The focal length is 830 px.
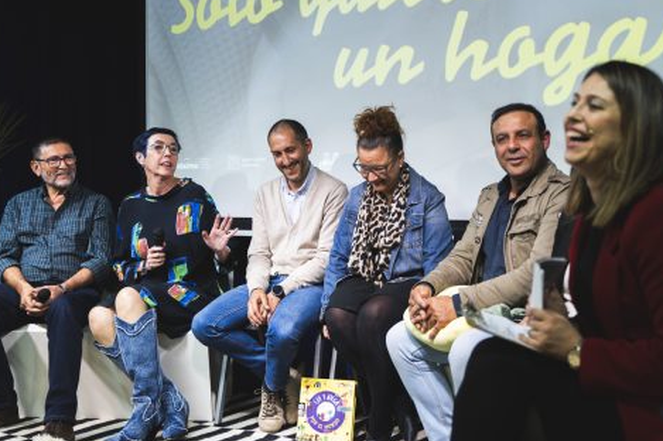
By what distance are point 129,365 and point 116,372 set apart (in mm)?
329

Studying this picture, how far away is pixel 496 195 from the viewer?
9.80ft

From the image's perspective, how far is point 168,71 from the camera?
4.84 meters

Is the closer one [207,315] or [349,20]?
[207,315]

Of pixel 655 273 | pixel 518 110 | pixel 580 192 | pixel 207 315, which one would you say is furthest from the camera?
pixel 207 315

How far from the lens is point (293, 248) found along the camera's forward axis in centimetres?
354

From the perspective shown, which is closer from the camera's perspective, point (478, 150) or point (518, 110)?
point (518, 110)

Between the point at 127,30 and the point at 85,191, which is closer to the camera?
the point at 85,191

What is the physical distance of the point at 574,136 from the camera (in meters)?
1.61

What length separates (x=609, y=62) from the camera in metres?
1.59

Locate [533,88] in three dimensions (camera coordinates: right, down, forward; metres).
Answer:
(0.92, -0.60, 3.81)

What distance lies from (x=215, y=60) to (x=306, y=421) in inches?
91.7

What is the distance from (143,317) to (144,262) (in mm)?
318

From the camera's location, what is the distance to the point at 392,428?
3.08 meters

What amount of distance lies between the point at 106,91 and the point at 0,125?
2.50ft

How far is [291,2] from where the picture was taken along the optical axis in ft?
14.5

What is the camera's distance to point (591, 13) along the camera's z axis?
145 inches

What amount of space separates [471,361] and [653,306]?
1.20 feet

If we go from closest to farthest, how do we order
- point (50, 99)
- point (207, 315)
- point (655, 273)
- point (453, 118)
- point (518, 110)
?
point (655, 273) < point (518, 110) < point (207, 315) < point (453, 118) < point (50, 99)

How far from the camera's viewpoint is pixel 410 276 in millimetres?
3131

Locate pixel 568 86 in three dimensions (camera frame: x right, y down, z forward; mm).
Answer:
(1064, -599, 3742)

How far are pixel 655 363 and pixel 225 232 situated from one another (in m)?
2.33

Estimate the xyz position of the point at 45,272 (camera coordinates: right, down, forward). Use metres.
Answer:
(-1.25, 0.23, 3.62)
